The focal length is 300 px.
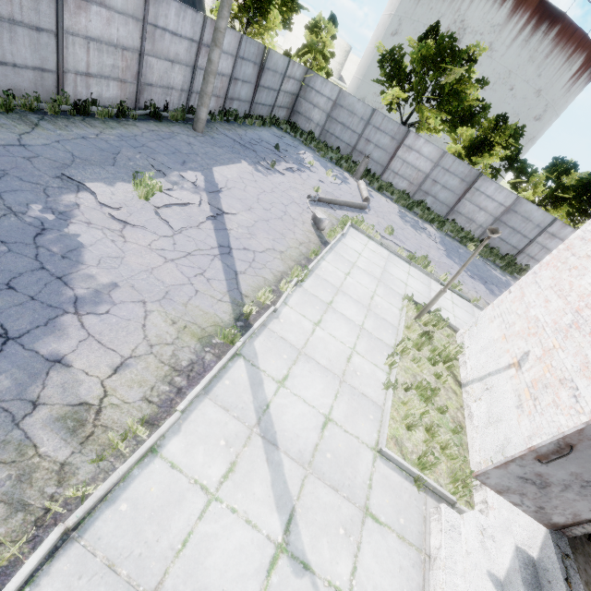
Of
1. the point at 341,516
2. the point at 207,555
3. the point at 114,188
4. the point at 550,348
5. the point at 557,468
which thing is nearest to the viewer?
the point at 207,555

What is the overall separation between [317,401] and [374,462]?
135 centimetres

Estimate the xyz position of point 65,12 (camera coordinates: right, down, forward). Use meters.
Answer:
(-6.29, -7.72, 8.06)

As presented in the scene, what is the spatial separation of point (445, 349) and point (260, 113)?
18934mm

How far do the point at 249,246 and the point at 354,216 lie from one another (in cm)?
732

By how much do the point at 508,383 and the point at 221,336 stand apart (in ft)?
19.8

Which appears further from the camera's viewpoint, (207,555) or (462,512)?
(462,512)

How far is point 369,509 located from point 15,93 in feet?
42.6

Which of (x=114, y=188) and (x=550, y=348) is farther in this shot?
(x=114, y=188)

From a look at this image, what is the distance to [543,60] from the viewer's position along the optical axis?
61.2m

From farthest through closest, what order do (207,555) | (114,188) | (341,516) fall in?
(114,188) → (341,516) → (207,555)

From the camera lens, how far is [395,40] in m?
70.4

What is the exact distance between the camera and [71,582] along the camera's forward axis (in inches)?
107

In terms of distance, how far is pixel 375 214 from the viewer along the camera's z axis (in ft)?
50.9

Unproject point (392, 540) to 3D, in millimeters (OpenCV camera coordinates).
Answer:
(1384, 3484, 4199)

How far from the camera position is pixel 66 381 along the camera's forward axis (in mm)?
3863

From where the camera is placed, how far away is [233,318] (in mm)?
5934

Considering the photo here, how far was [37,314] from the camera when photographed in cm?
432

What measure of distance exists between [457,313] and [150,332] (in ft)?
33.8

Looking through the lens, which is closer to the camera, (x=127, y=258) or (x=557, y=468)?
(x=557, y=468)

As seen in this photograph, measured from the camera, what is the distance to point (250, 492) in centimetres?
387

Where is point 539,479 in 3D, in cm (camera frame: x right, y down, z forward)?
(304, 230, 368)

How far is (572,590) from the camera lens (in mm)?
3494
